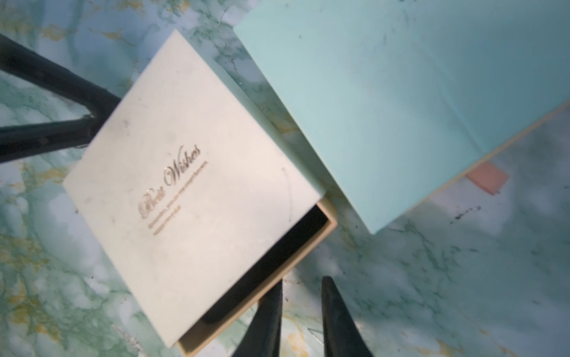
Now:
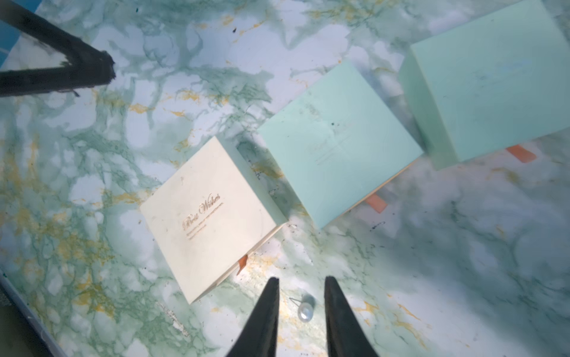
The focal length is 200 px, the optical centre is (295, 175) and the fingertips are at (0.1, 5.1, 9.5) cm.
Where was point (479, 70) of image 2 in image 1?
out of view
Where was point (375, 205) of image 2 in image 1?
[480, 179]
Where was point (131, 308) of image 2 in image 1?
[80, 331]
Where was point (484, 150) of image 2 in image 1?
out of view
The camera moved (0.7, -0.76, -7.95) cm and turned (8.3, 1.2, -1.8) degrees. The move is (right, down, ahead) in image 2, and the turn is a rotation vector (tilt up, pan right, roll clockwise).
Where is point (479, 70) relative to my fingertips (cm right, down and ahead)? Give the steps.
In image 1: out of view, so can't triangulate
Estimated depth ~ 14.4 cm
Right of the camera ~ 13.2 cm
Down from the camera ~ -7.1 cm
From the fingertips = (right, down, depth) - fingertips = (13.2, -7.1, 14.4) - (0.1, 5.1, 9.5) = (13.1, -12.2, 4.9) cm
Between the fingers? no
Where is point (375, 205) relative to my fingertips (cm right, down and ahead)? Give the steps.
In image 1: (480, 179)
Lens distortion: small
Without the rotation = (480, 179) rotated by (-8.3, -1.2, 1.8) degrees = (474, 214)
Disparity in x = 474 - 375 = 99 px
Pixels from centre = 474 - 295 = 179 px
Depth = (focal length * move right - pixels from centre * move ahead) / disparity = (200 * 0.7 - 179 * (-7.95)) / 99 = (140 - (-1423.05)) / 99 = 1563.05 / 99 = 15.8 cm
Right of the camera = (x - centre x) * depth / focal length = (375 - 295) * 15.8 / 200 = 6.3 cm
Down from the camera = (y - centre y) * depth / focal length = (205 - 175) * 15.8 / 200 = 2.4 cm
From the fingertips = (right, down, depth) - fingertips = (6.3, 2.4, 15.8) - (0.1, 5.1, 9.5) = (6.2, -2.7, 6.3) cm
Between the fingers? no
